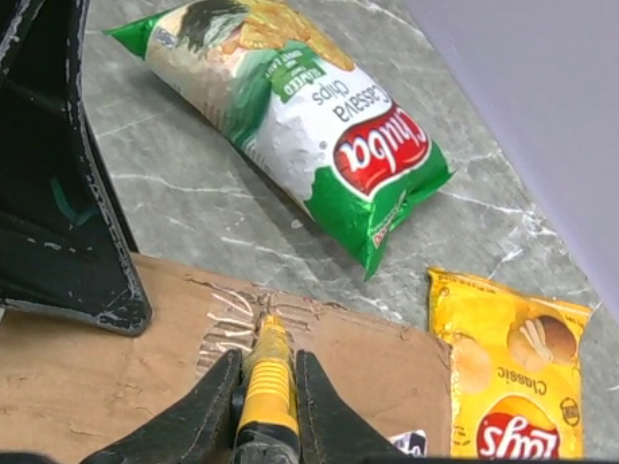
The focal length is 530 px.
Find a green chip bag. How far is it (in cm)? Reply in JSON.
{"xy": [248, 59], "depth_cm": 38.2}
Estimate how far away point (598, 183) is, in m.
0.518
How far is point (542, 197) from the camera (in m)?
0.566
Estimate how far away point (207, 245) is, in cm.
42.4
